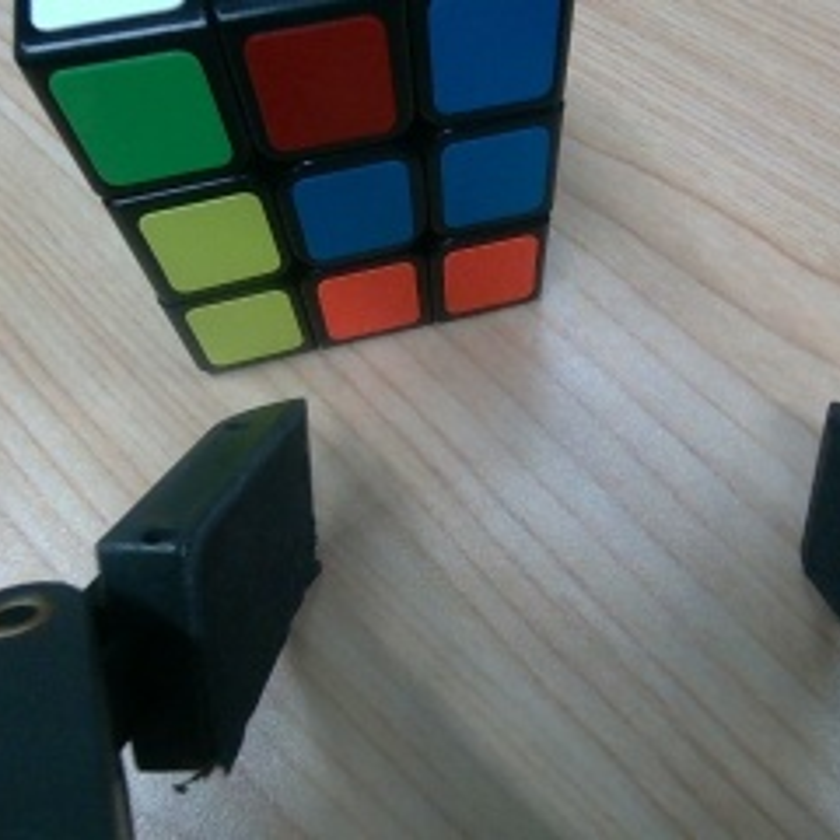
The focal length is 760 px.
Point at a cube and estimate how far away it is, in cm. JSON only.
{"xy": [309, 166], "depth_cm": 9.0}
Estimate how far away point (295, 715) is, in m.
0.09
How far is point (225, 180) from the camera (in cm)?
8.4
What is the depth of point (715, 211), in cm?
13.5
